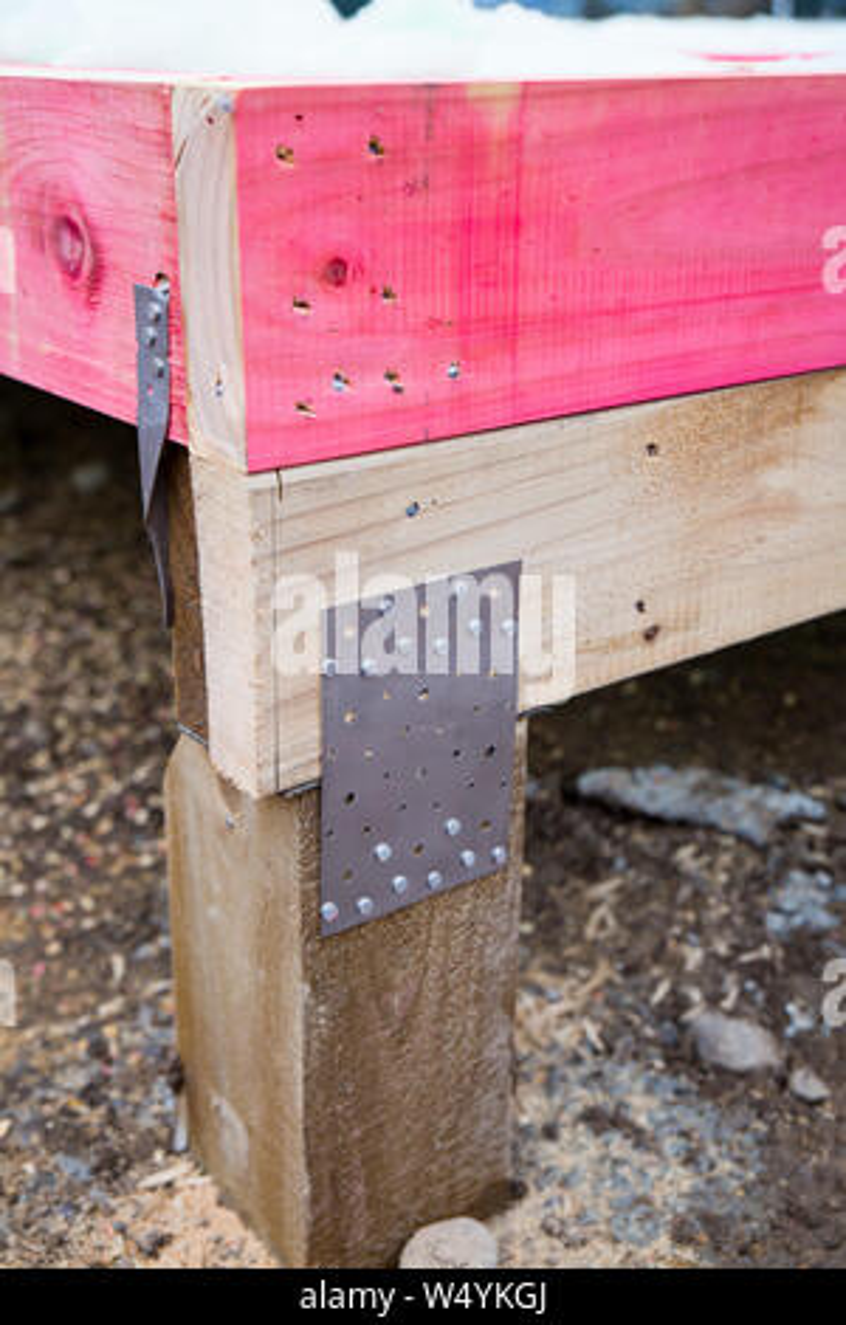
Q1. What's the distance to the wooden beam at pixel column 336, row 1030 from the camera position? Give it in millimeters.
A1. 1065 millimeters

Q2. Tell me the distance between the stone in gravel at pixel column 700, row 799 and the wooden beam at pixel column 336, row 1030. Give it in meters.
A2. 0.545 meters

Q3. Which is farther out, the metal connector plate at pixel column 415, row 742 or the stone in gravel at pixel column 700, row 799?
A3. The stone in gravel

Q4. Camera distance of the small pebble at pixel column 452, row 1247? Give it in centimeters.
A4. 114.6 centimeters

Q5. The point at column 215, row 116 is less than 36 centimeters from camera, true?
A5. No

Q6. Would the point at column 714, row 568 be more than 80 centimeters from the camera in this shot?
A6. Yes

